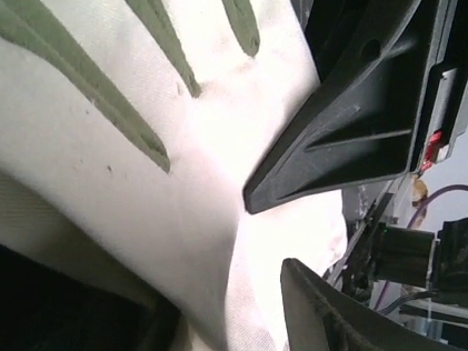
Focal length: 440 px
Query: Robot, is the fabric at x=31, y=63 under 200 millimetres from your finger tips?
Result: yes
